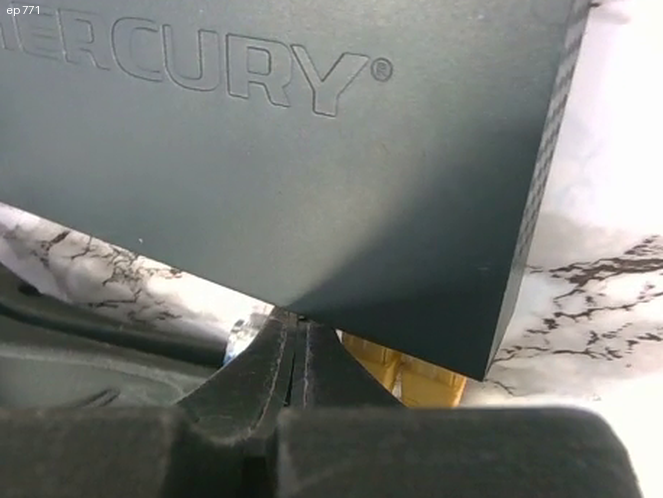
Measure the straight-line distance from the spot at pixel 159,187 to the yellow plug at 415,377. ~0.071 metres
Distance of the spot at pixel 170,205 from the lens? ~0.127 metres
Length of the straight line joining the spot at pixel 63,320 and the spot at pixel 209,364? ~0.046 metres
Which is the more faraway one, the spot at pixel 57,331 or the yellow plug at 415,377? the spot at pixel 57,331
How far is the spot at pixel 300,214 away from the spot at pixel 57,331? ~0.097 metres
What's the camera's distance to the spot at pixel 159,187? ~0.126 metres
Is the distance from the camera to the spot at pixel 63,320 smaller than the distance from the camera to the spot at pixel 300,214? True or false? false
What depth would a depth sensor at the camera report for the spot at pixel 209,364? ~0.172 metres
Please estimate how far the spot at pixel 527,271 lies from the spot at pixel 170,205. ~0.079 metres
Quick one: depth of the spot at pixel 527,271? ~0.119 metres
